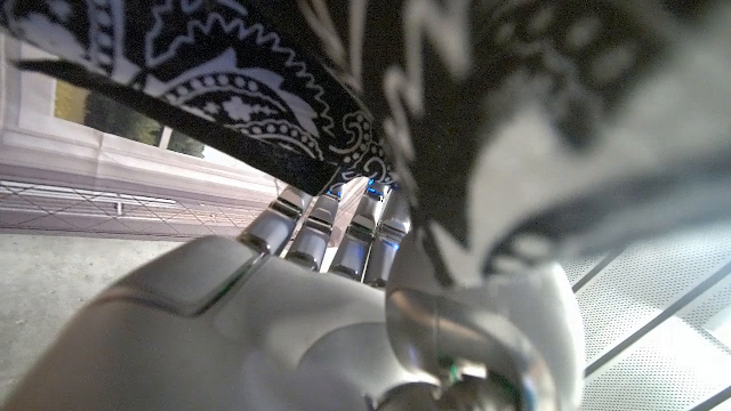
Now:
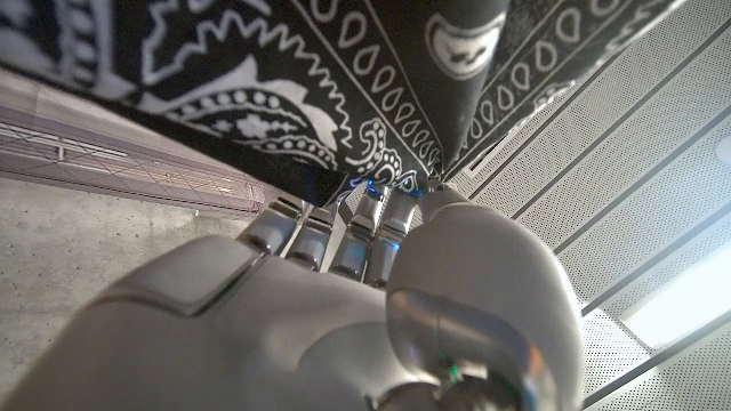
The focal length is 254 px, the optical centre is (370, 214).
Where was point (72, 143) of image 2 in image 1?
[128, 197]
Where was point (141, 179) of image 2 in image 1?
[188, 223]
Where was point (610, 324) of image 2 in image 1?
[693, 334]
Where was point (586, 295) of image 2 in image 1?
[658, 301]
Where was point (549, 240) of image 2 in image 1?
hidden
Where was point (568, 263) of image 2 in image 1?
[630, 266]
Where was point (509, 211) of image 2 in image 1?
hidden
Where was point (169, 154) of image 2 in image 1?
[213, 195]
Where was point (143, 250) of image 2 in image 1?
hidden
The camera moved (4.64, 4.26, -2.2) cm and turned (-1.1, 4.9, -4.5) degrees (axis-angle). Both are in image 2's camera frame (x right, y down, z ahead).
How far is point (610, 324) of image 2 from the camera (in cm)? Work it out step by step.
Match in image 1: (693, 334)
Lens distortion: small, but non-square pixels can throw off triangulation
Depth by eye ≈ 87.8 cm
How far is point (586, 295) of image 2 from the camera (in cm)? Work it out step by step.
Match in image 1: (658, 301)
Lens distortion: small
With the camera's turn undone = (658, 301) rotated by (1.1, -4.9, 4.5) degrees = (604, 308)
Disparity in x = 604 − 586 = 18 px
Pixels from centre = 604 − 370 = 234 px
Depth = (focal length × move right − pixels from centre × move ahead) ÷ disparity = (254 × 4.64 − 234 × (-2.2)) ÷ 18 = (1178.56 − (-514.8)) ÷ 18 = 1693.36 ÷ 18 = 94.1 cm
